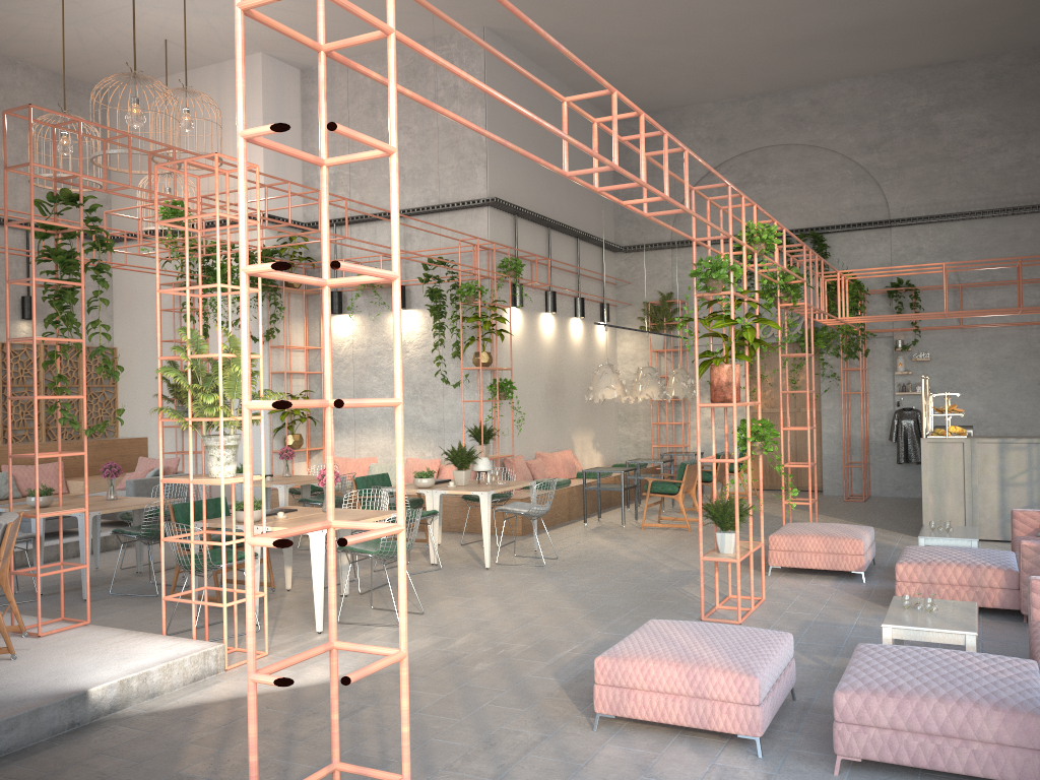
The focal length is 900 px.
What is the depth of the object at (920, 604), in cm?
572.3
